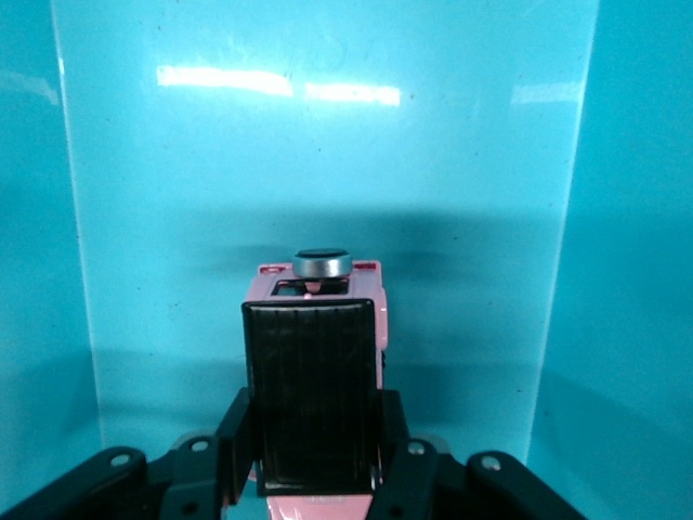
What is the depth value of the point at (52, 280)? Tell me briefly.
17 cm or so.
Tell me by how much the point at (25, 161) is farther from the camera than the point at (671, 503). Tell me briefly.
Approximately 2 cm.
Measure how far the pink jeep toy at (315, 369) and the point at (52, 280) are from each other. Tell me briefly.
It's about 12 cm.
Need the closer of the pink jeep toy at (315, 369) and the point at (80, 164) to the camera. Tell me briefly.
Looks like the pink jeep toy at (315, 369).
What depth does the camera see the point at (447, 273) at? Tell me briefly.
20 cm from the camera.
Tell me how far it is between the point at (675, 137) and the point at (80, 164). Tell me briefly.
Just about 23 cm.
